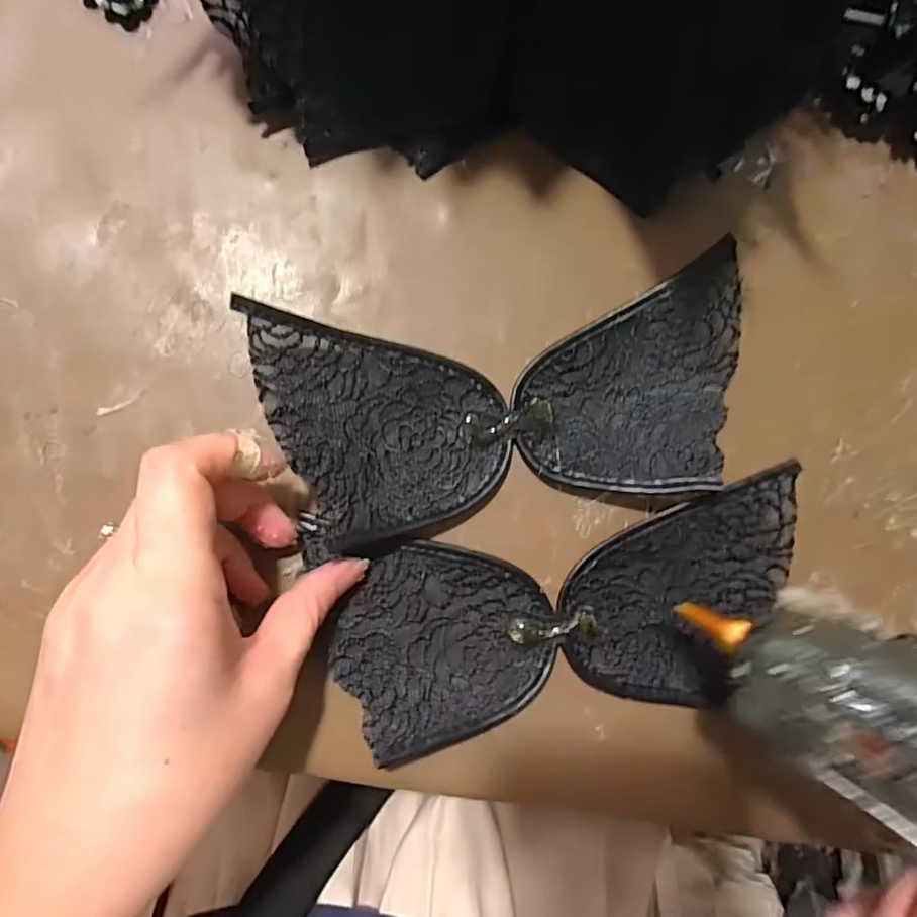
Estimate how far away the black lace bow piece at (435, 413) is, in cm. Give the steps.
Edges: (264, 417), (738, 361)
Real span ≈ 19.7 cm
Span in the image = √((738 - 264)² + (417 - 361)²) = 477 px
Focal length ≈ 600 px
Distance from the camera = focal length × real span / span in the image = 600 × 19.7 / 477 = 24.8 cm
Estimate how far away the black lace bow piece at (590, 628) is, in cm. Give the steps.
Edges: (337, 672), (788, 573)
Real span ≈ 19.1 cm
Span in the image = √((788 - 337)² + (672 - 573)²) = 462 px
Distance from the camera = focal length × real span / span in the image = 600 × 19.1 / 462 = 24.8 cm
